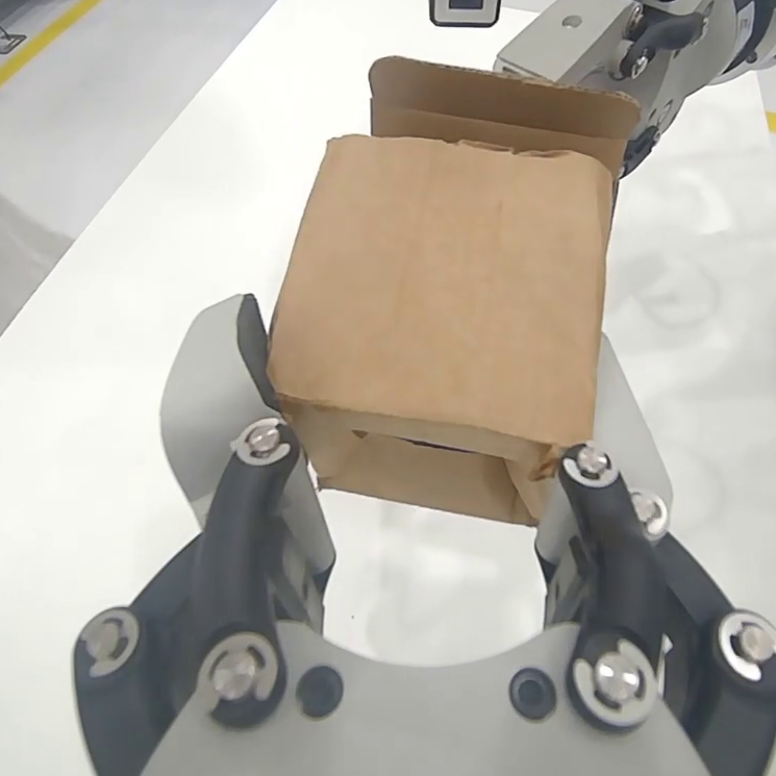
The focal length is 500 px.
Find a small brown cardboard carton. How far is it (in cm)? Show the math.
Pixel: (435, 322)
Endpoints: (290, 261), (601, 315)
Apparent size = √((601 − 290)² + (315 − 261)²) = 316 px
Physical size ≈ 7.1 cm
Distance from the camera = focal length × physical size / apparent size = 500 × 7.1 / 316 = 11.2 cm
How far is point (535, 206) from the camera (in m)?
0.121
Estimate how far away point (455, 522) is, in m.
0.297
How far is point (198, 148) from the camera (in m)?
0.474
